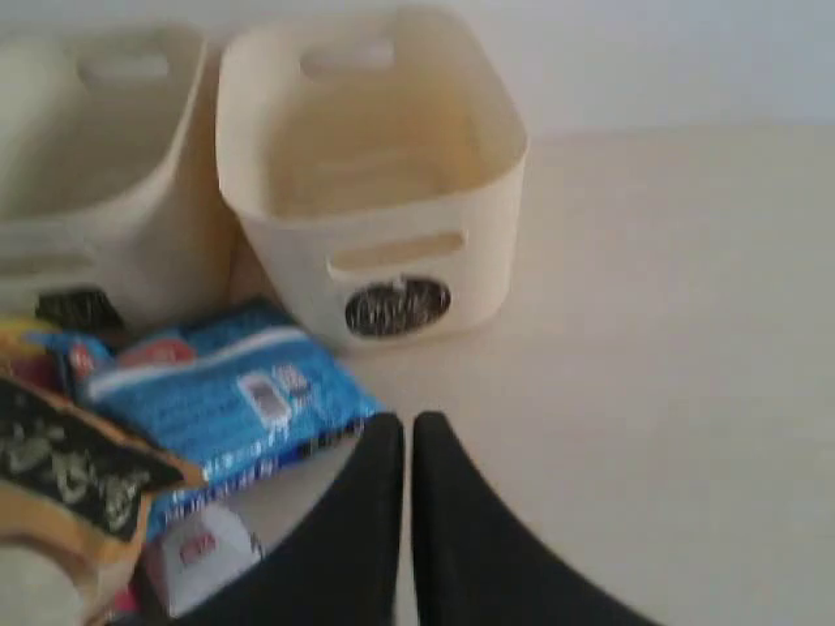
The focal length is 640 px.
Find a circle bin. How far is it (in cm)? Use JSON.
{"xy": [372, 140], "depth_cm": 57.4}
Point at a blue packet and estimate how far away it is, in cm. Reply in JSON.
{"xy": [236, 391], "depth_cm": 35.3}
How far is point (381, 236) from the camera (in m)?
0.343
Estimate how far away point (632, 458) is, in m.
0.378
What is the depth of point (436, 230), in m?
0.349
